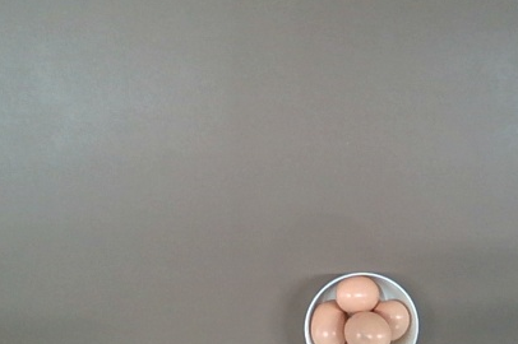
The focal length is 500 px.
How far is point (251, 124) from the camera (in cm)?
52.9
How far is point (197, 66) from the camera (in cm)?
52.0
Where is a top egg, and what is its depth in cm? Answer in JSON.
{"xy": [357, 292], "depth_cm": 50.4}
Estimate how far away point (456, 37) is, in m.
0.519
